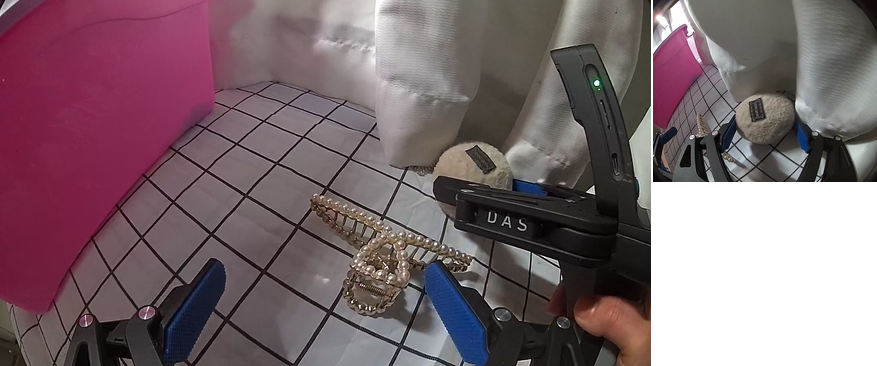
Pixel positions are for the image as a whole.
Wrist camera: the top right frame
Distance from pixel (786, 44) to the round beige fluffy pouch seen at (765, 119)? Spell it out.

nine centimetres

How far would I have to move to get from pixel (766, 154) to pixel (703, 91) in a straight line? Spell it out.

twenty-one centimetres

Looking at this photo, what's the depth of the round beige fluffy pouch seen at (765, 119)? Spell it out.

nine centimetres

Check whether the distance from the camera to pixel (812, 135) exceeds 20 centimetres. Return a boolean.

false

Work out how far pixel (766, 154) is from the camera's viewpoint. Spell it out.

ten centimetres

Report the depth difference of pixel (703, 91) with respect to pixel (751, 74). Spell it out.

nine centimetres

